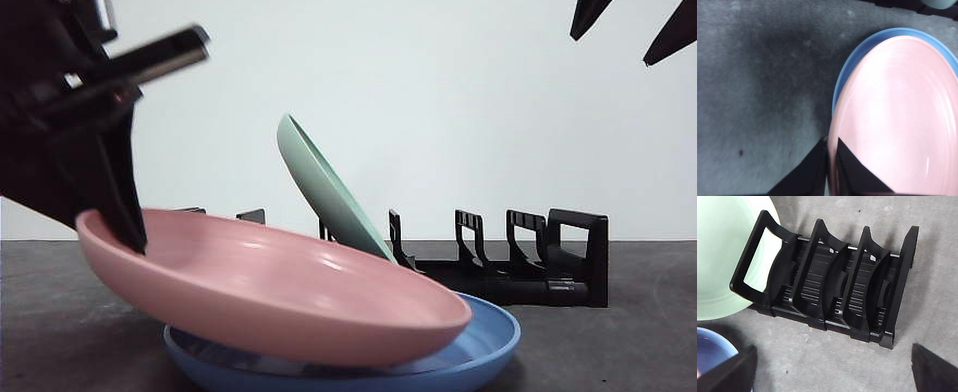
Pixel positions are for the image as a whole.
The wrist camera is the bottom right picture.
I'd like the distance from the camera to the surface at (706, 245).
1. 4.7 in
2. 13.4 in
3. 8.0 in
2. 13.4 in

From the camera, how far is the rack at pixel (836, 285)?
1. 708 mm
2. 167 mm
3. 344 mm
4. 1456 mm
3. 344 mm

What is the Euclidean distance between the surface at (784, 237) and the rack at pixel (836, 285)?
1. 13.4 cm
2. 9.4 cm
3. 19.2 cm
2. 9.4 cm

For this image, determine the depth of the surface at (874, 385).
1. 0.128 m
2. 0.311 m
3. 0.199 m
2. 0.311 m

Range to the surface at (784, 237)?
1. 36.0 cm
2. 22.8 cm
1. 36.0 cm

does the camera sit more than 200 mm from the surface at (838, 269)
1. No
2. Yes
2. Yes

